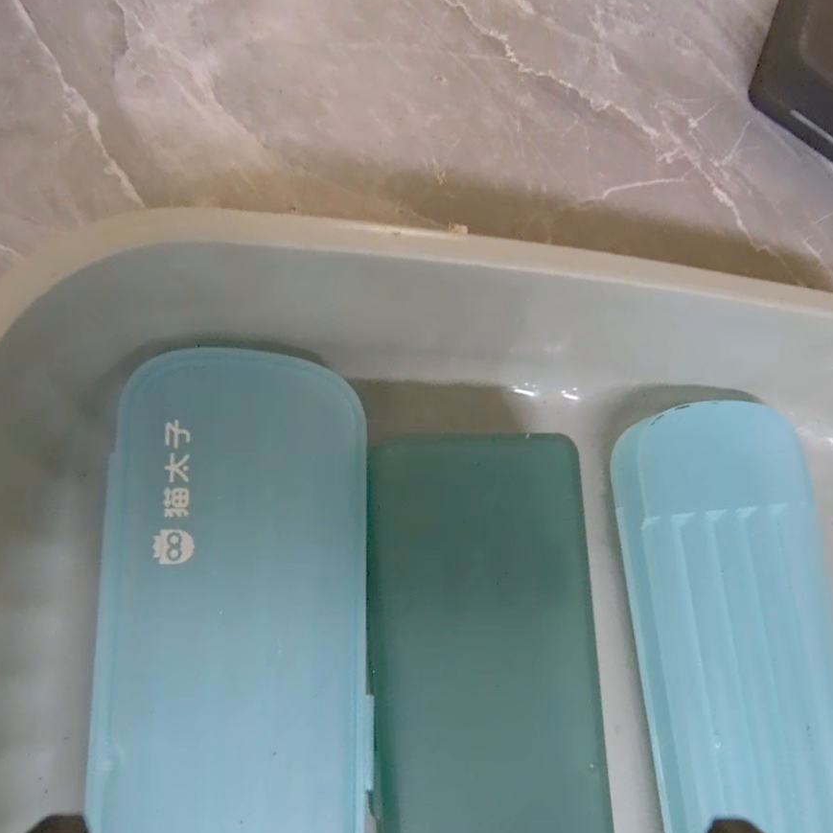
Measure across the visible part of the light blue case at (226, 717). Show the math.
Actual size ≈ 7.6 cm
Endpoints: (92, 714), (370, 721)
Size in the image = √((370 − 92)² + (721 − 714)²) = 278 px
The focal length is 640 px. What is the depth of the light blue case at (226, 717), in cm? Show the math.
Depth = focal length × actual size ÷ size in the image = 640 × 7.6 ÷ 278 = 17.5 cm
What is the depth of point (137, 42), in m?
0.226
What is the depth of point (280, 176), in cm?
23.2
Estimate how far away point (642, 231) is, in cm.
26.8
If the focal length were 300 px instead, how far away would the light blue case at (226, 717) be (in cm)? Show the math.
Depth = focal length × actual size ÷ size in the image = 300 × 7.6 ÷ 278 = 8.2 cm
